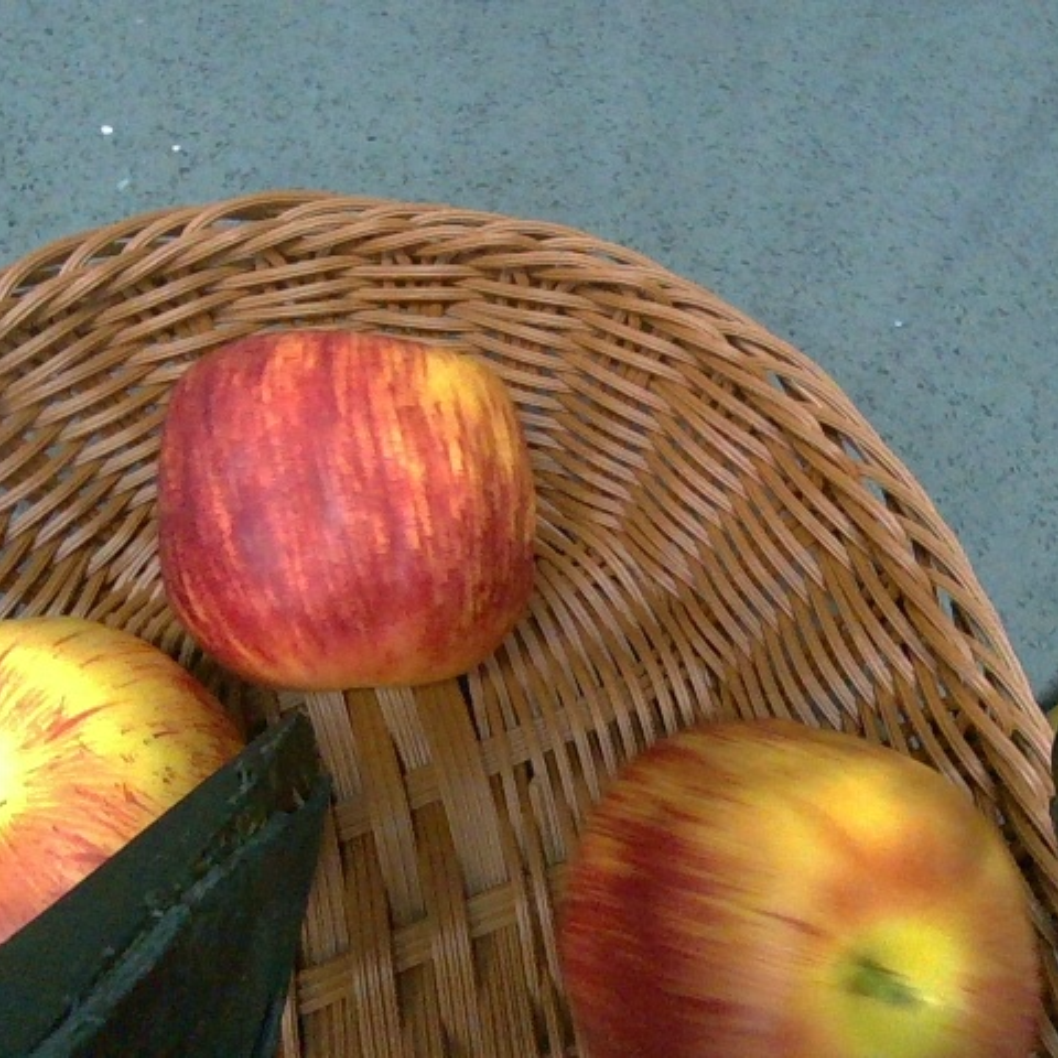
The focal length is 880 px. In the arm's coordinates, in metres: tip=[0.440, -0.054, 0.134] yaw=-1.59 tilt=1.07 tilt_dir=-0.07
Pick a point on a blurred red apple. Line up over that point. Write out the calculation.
Blurred red apple: pixel (799, 904)
Going straight down, the gripper lands at: (620, 815)
Offset right in the image ≈ 0.022 m
Offset up in the image ≈ -0.015 m
Image right, in the arm's axes = (cos(yaw), sin(yaw)) = (cos(-1.59), sin(-1.59)) = (-0.019, -1.000)
Image up, in the arm's axes = (-sin(yaw), cos(yaw)) = (1.000, -0.019)
Move = offset right × image right + offset up × image up = 0.022 × (-0.019, -1.000) + (-0.015) × (1.000, -0.019) = (-0.015, -0.022) m
Goal = tip + move = (0.440, -0.054) + (-0.015, -0.022) = (0.425, -0.076) m
Length of the move = √((-0.015)² + (-0.022)²) = 0.027 m
Lined up before the move (within 0.02 m)? 0.027 ≥ 0.02, so no
